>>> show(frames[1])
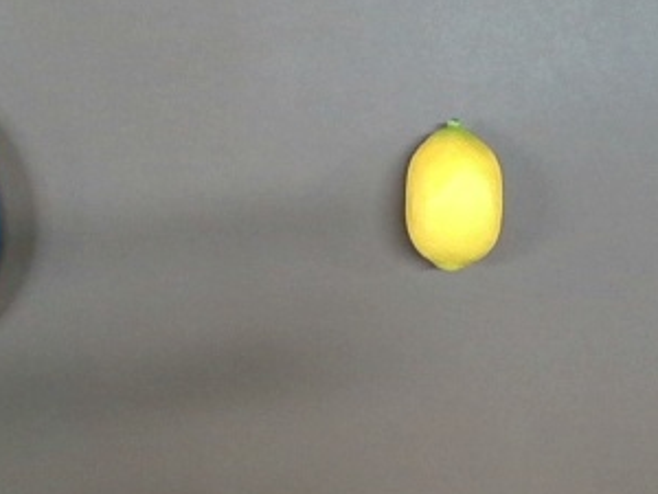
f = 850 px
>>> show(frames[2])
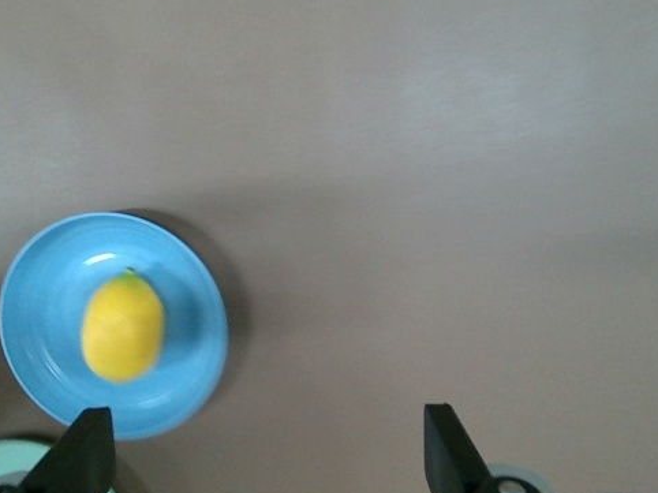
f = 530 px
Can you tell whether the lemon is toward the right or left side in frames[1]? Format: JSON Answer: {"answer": "right"}
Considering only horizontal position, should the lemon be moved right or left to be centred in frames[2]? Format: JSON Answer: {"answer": "right"}
